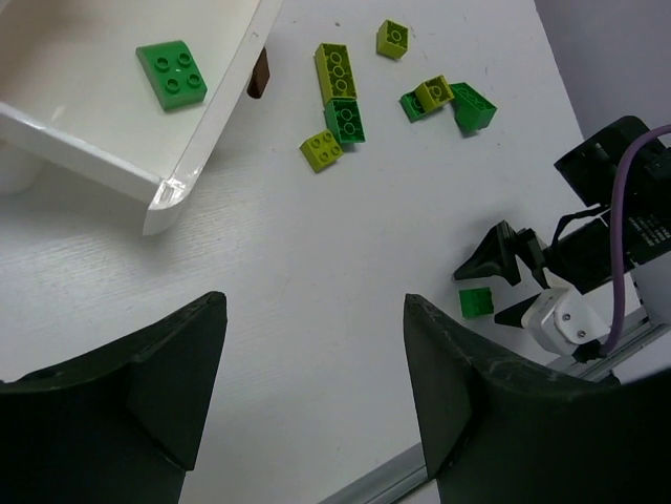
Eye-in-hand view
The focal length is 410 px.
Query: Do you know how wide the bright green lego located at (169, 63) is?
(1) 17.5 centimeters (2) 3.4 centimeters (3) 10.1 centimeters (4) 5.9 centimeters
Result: 2
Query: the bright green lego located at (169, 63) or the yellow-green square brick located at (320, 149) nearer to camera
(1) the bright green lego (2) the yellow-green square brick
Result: 1
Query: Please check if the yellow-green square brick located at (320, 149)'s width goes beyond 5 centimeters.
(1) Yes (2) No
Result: 2
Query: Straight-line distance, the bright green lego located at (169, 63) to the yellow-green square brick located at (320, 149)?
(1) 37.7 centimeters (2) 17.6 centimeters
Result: 2
